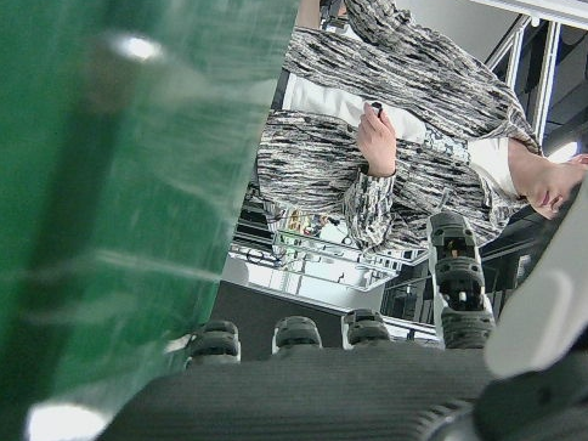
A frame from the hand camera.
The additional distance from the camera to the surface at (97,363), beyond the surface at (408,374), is 4.4 centimeters.
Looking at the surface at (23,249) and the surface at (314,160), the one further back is the surface at (314,160).
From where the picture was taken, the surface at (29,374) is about 10.4 centimeters away.
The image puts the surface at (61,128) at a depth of 8.9 centimeters.
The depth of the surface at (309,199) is 126.5 centimeters.
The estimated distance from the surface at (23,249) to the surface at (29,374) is 2.8 centimeters.
